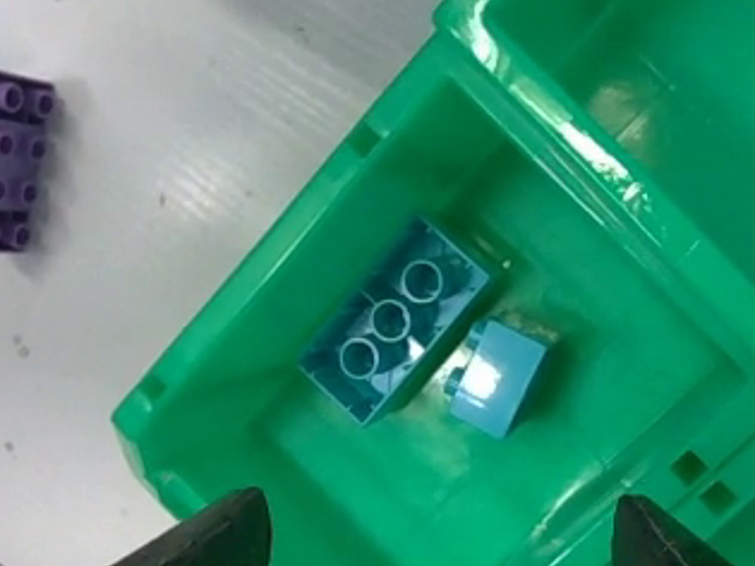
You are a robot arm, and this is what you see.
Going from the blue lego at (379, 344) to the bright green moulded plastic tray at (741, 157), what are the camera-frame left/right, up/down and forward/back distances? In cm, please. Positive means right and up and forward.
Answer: 10.8, 5.4, -2.0
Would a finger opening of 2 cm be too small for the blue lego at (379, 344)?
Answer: yes
